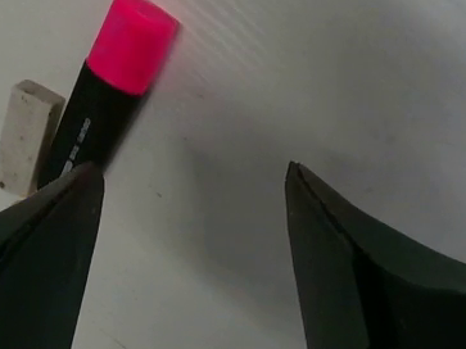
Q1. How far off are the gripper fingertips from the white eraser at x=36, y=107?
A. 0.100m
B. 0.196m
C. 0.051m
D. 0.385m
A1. A

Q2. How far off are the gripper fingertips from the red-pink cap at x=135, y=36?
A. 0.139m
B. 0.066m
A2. B

